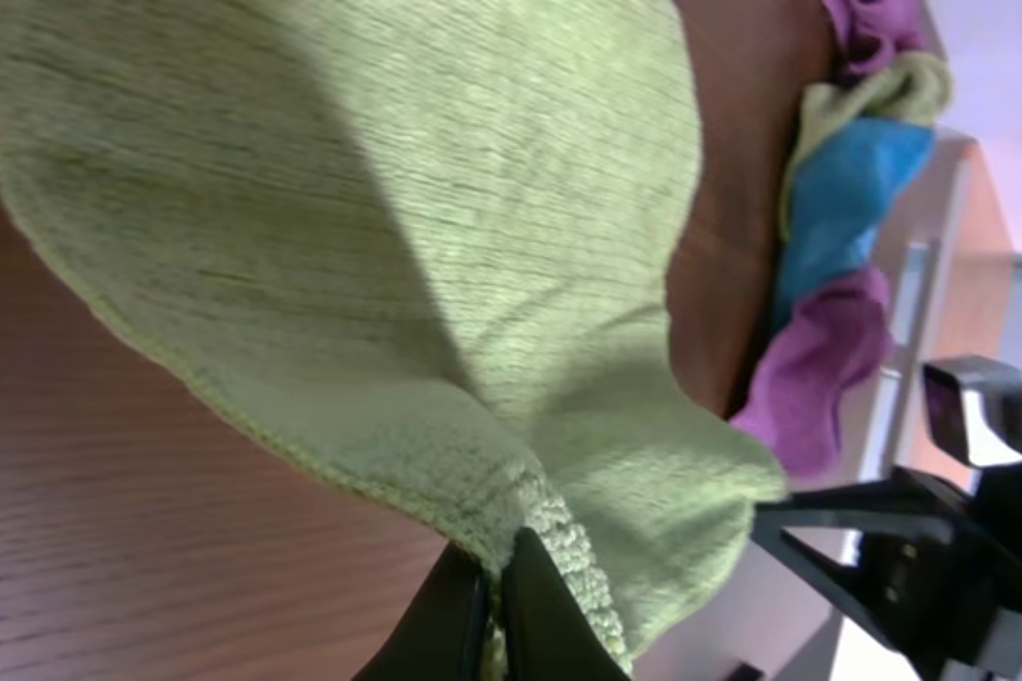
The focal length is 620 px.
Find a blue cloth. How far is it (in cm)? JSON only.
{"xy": [850, 180], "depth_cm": 44.6}
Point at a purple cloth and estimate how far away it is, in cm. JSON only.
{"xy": [833, 343], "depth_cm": 47.9}
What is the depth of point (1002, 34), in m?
0.741
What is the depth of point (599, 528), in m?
0.250
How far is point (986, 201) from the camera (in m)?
1.252
